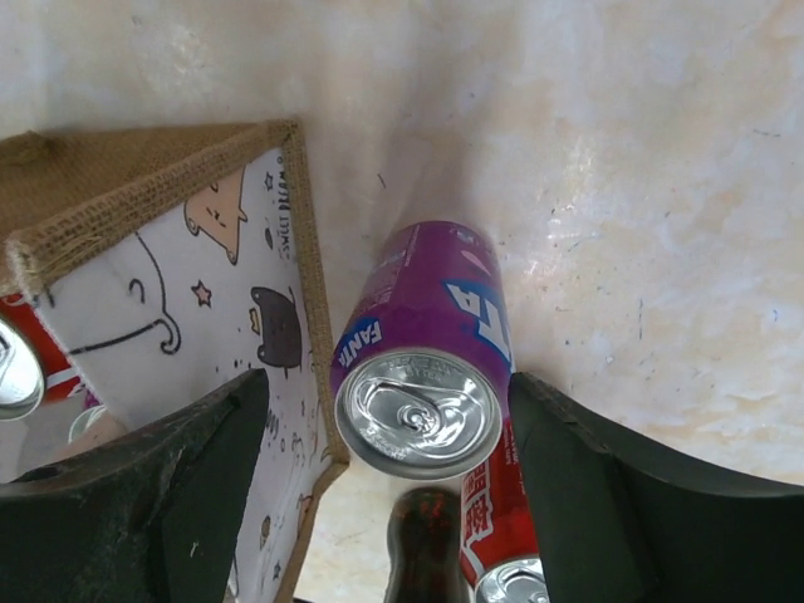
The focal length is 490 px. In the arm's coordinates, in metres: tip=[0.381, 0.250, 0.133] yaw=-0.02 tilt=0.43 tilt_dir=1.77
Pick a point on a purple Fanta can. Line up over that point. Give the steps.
Purple Fanta can: pixel (422, 361)
Going straight down, the gripper lands at: (390, 366)
Gap right in the image ≈ 0.010 m
Gap up in the image ≈ 0.002 m
Image right, in the arm's axes = (cos(yaw), sin(yaw)) = (cos(-0.02), sin(-0.02)) = (1.000, -0.020)
Image up, in the arm's axes = (-sin(yaw), cos(yaw)) = (0.020, 1.000)
Move = gap right × image right + gap up × image up = 0.010 × (1.000, -0.020) + 0.002 × (0.020, 1.000) = (0.010, 0.002) m
Target = tip + move = (0.381, 0.250) + (0.010, 0.002) = (0.391, 0.252) m
Distance to move = √(0.010² + 0.002²) = 0.010 m
Lined up before the move (within 0.02 m)? 0.010 < 0.02, so yes
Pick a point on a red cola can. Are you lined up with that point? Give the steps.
Red cola can: pixel (500, 564)
Going straight down, the gripper lands at: (390, 366)
Gap right in the image ≈ 0.043 m
Gap up in the image ≈ -0.088 m
Image right, in the arm's axes = (cos(yaw), sin(yaw)) = (cos(-0.02), sin(-0.02)) = (1.000, -0.020)
Image up, in the arm's axes = (-sin(yaw), cos(yaw)) = (0.020, 1.000)
Move = gap right × image right + gap up × image up = 0.043 × (1.000, -0.020) + (-0.088) × (0.020, 1.000) = (0.041, -0.089) m
Target = tip + move = (0.381, 0.250) + (0.041, -0.089) = (0.422, 0.161) m
Distance to move = √(0.041² + (-0.089)²) = 0.098 m
Lined up (within 0.02 m)? 0.098 ≥ 0.02, so no
